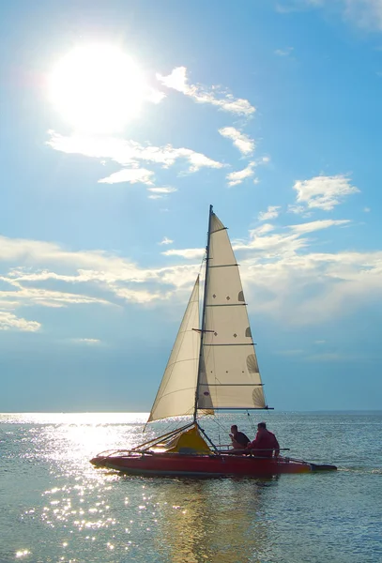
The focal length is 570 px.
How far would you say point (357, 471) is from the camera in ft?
129

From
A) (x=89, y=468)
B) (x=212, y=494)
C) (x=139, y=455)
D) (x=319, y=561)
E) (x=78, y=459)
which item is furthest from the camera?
(x=78, y=459)

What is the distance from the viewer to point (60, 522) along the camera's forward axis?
22797mm

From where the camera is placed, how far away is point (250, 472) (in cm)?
3177

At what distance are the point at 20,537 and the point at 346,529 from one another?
12.1 metres

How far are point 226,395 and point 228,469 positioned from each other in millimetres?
4293

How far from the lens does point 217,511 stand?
24125 millimetres

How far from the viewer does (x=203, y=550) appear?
1848 cm

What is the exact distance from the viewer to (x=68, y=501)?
90.2 ft

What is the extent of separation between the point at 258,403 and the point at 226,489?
19.2 ft

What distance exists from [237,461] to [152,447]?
5.66 m

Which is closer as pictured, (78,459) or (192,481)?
(192,481)

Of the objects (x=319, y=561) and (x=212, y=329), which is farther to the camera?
(x=212, y=329)

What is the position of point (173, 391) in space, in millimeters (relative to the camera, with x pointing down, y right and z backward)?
(6599, -1067, -34188)

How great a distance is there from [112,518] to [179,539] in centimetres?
459

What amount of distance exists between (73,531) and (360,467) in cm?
2707

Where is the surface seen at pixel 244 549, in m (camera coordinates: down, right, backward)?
(8.77, 1.75, -18.69)

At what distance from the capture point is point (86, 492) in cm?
3011

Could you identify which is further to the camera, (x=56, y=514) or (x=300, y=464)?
(x=300, y=464)

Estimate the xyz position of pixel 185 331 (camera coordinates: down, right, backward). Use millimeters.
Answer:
(3098, -347, -35250)

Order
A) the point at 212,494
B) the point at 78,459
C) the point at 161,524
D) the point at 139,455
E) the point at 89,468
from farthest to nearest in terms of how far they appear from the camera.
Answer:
the point at 78,459 > the point at 89,468 > the point at 139,455 > the point at 212,494 > the point at 161,524

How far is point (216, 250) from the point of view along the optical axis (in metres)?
35.1

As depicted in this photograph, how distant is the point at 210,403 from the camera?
110 feet
